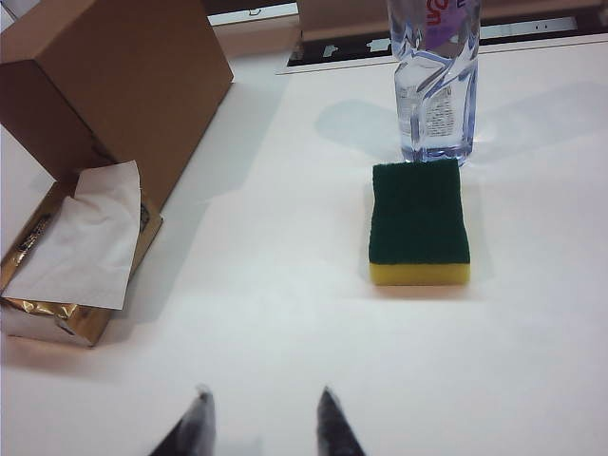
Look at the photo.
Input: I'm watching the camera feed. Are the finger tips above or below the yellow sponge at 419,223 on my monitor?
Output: Below
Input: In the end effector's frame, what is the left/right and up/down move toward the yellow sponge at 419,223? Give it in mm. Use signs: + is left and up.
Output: [-86, -85]
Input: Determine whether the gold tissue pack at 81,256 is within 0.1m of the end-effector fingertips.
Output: No
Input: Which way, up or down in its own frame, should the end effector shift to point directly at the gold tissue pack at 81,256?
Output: down
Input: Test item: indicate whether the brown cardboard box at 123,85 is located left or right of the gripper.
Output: left
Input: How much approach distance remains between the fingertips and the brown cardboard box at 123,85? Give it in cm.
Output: 32.9
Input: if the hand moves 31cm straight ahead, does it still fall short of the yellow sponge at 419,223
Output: No
